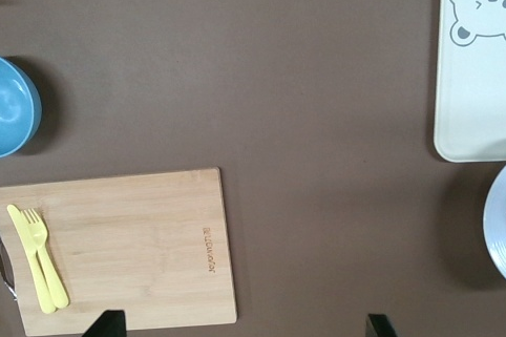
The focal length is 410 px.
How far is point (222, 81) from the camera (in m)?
0.549
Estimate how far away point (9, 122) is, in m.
0.550
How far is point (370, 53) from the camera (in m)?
0.540
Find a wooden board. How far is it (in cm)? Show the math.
Pixel: (123, 249)
Edge pixels: (11, 264), (229, 245)
Span in pixels = √((229 − 11)² + (264 − 245)²) = 219 px
True span ≈ 32.4 cm
Distance from the camera = focal length × true span ÷ span in pixels = 410 × 32.4 ÷ 219 = 60.7 cm
